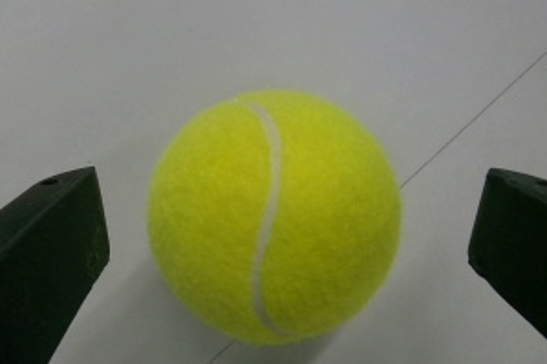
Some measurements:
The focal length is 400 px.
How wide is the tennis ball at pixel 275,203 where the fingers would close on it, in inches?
About 2.3 in.
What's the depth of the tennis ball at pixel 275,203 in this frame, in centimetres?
About 7.9 cm.
